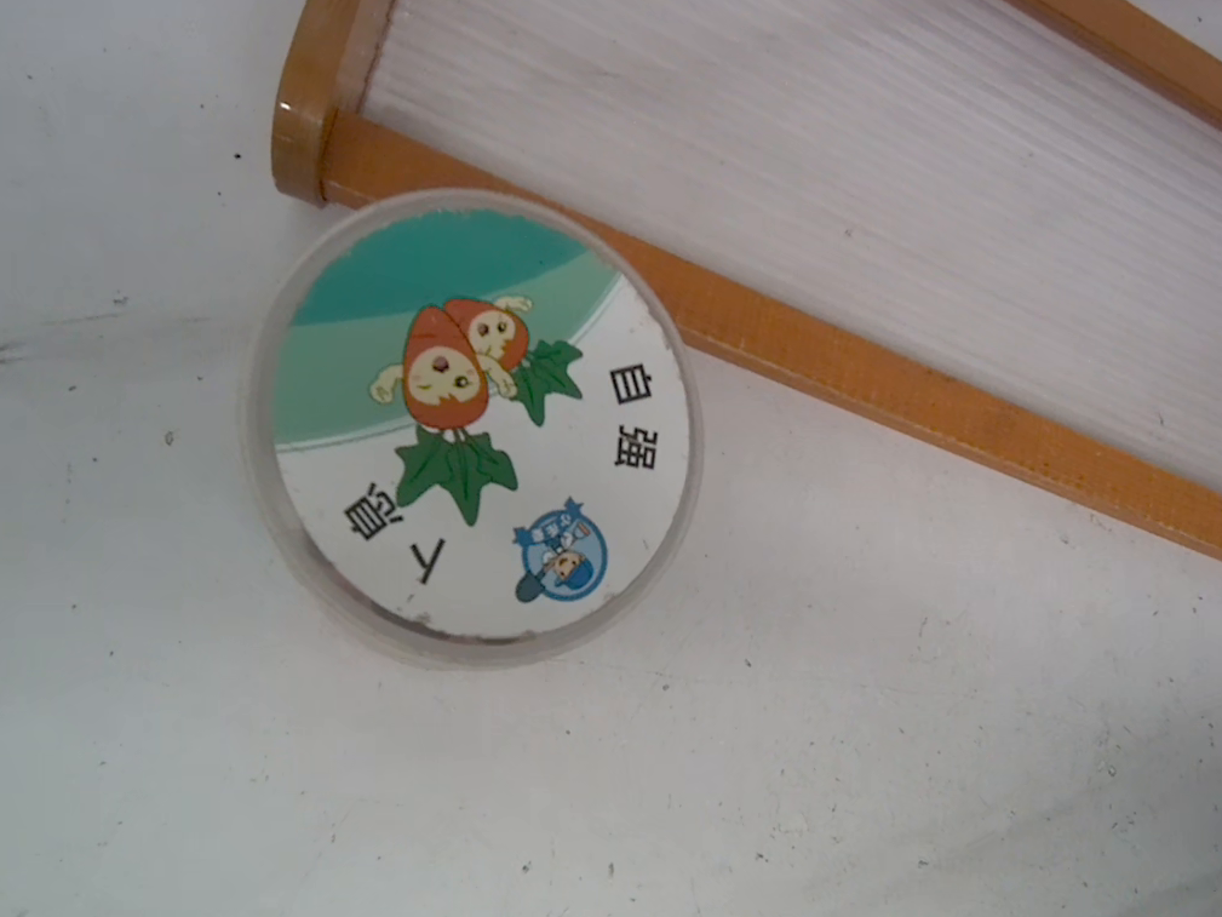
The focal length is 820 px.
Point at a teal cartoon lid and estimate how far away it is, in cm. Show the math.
Pixel: (466, 407)
Endpoints: (278, 297), (667, 556)
Span in the image = √((667 - 278)² + (556 - 297)²) = 467 px
True span ≈ 8.1 cm
Distance from the camera = focal length · true span / span in the image = 820 · 8.1 / 467 = 14.2 cm
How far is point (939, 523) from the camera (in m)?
0.279
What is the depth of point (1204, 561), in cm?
32.0
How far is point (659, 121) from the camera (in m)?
0.260
